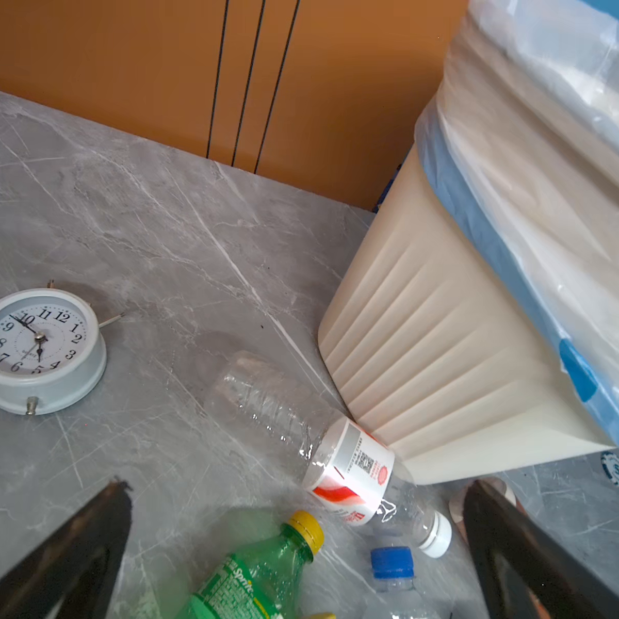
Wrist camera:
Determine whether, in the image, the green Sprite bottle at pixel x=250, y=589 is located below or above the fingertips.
Below.
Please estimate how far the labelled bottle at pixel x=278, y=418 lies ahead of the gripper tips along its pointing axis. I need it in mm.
160 mm.
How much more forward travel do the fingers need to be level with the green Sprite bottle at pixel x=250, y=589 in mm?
60 mm.
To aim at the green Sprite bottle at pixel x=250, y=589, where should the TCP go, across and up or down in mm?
29 mm to the left, 162 mm down.
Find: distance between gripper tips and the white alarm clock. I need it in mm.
257 mm.
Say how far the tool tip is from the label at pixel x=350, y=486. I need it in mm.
195 mm.
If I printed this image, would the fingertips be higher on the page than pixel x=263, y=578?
Yes.
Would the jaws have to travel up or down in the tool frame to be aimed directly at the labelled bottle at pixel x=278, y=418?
Down.
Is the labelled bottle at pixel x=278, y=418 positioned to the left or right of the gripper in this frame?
Left.
